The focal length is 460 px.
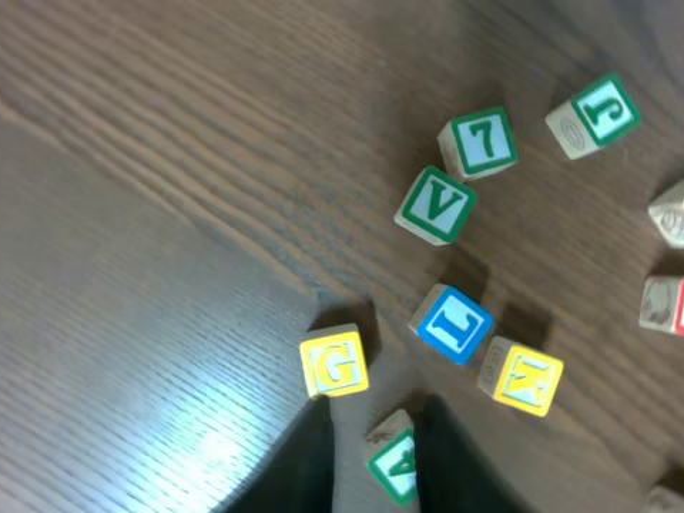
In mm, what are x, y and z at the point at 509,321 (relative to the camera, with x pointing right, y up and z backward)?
(97, -37, -261)

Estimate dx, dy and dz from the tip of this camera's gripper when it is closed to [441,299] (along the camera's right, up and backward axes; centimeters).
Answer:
(4.5, 1.2, -13.6)

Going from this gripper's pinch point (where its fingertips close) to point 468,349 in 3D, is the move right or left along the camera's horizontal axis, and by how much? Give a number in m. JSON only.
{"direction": "right", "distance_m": 0.059}

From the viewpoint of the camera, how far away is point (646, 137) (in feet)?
0.863

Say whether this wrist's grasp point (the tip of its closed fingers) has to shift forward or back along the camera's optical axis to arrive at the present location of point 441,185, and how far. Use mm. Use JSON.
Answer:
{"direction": "forward", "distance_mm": 137}

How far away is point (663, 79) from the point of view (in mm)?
264

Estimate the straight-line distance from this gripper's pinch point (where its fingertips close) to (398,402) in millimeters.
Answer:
175

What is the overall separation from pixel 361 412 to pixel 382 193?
12.4cm

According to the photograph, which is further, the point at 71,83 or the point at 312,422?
the point at 71,83

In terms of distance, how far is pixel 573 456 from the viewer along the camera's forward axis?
0.856 ft

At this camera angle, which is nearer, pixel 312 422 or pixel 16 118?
pixel 312 422

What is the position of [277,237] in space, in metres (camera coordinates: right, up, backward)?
(-0.036, 0.011, -0.261)

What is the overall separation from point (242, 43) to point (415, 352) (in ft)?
0.655

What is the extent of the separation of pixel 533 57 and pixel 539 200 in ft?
0.275

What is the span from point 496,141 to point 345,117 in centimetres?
8.5

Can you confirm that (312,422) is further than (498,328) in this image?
No

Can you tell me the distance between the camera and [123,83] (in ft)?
0.860

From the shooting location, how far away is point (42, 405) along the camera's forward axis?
26.0 cm

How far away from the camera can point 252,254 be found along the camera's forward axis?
0.261 m

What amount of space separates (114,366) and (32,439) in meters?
0.059

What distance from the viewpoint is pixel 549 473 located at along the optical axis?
26.1 cm

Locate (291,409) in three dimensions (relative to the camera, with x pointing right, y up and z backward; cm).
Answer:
(-2.8, -8.6, -26.1)

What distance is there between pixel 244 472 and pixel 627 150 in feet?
0.948

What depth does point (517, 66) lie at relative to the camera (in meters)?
0.263

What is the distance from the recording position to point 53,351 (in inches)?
10.24
